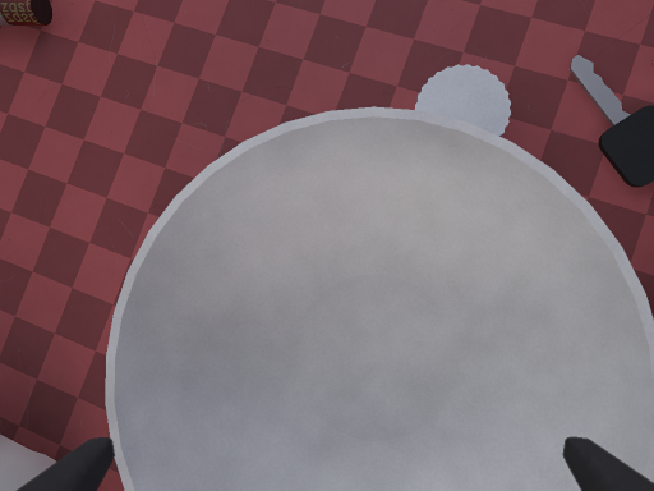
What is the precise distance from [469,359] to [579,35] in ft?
0.444

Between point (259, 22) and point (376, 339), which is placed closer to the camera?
point (376, 339)

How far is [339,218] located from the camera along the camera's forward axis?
0.193 metres

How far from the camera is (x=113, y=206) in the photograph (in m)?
0.224

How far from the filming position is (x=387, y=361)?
0.640 feet

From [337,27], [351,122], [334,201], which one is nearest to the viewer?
[351,122]

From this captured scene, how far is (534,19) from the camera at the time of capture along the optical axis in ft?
0.670

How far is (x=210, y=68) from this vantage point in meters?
0.224

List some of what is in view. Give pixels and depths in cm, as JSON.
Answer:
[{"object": "key", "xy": [625, 129], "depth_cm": 19.1}, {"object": "cap", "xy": [468, 97], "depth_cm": 18.4}, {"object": "bowl", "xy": [377, 319], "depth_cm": 19.7}]

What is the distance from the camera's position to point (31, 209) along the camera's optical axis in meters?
0.230

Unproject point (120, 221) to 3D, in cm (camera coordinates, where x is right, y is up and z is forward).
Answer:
(-9.1, 1.0, 22.2)

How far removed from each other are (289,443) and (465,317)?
0.270ft

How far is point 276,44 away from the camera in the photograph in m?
0.220

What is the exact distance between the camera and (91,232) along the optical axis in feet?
0.735

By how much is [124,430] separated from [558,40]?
0.213 metres

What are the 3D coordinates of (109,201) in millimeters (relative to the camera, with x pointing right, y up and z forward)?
(-97, 20, 224)

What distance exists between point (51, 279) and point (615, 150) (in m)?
0.239
